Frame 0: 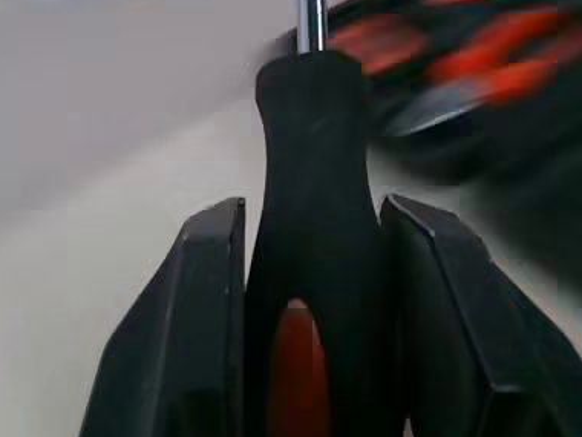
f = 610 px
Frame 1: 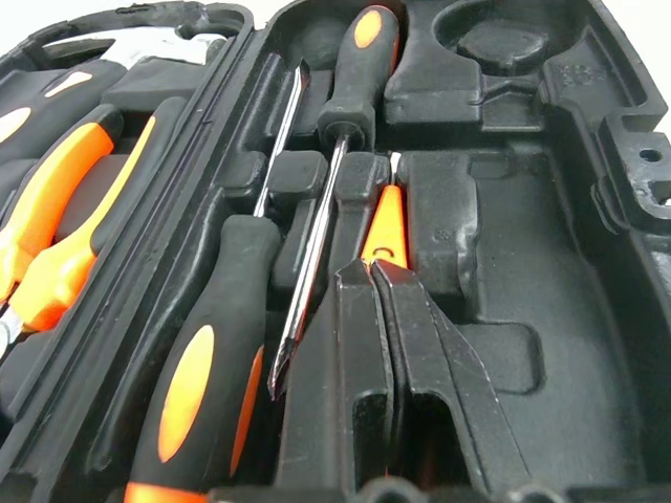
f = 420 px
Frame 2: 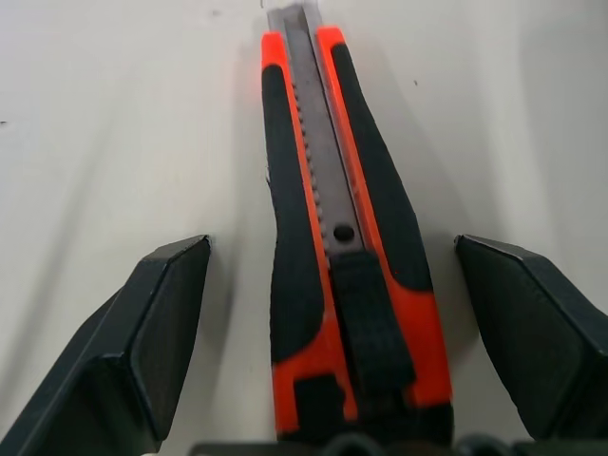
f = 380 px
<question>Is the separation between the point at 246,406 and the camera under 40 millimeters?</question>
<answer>No.</answer>
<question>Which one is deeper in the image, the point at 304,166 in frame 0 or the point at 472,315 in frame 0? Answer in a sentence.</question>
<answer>Ranking the point at 472,315 in frame 0 and the point at 304,166 in frame 0 by depth, the farther comes out as the point at 304,166 in frame 0.</answer>
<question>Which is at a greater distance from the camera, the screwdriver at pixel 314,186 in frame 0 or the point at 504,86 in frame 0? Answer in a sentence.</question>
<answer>Given the screwdriver at pixel 314,186 in frame 0 and the point at 504,86 in frame 0, the farther one from the lens is the point at 504,86 in frame 0.</answer>
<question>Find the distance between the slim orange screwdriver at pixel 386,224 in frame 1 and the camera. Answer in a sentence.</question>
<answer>The camera is separated from the slim orange screwdriver at pixel 386,224 in frame 1 by 123 millimeters.</answer>
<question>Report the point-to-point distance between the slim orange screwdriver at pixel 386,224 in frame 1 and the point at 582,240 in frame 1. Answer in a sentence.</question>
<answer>A string stretched from the slim orange screwdriver at pixel 386,224 in frame 1 to the point at 582,240 in frame 1 would measure 58 millimeters.</answer>
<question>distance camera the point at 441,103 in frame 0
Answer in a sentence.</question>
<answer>The depth of the point at 441,103 in frame 0 is 262 millimeters.</answer>
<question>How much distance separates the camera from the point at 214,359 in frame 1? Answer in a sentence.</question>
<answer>Seen from the camera, the point at 214,359 in frame 1 lies at a depth of 102 millimeters.</answer>
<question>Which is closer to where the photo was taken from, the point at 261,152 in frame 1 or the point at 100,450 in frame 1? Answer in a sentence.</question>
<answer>Out of the point at 261,152 in frame 1 and the point at 100,450 in frame 1, closest to the camera is the point at 100,450 in frame 1.</answer>
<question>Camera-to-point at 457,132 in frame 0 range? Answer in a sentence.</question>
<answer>From where the picture was taken, the point at 457,132 in frame 0 is about 252 millimeters away.</answer>
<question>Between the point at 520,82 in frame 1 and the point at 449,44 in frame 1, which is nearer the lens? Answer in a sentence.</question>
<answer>Between the point at 520,82 in frame 1 and the point at 449,44 in frame 1, the nearer to the camera turns out to be the point at 520,82 in frame 1.</answer>
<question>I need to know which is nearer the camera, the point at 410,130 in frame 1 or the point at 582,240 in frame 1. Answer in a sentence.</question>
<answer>Between the point at 410,130 in frame 1 and the point at 582,240 in frame 1, the one closer to the camera is the point at 582,240 in frame 1.</answer>
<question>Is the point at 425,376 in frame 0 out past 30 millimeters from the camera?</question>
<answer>Yes.</answer>
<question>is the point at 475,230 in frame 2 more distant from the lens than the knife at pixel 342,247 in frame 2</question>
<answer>Yes.</answer>
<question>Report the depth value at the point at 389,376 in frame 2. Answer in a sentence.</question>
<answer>The image puts the point at 389,376 in frame 2 at a depth of 68 millimeters.</answer>
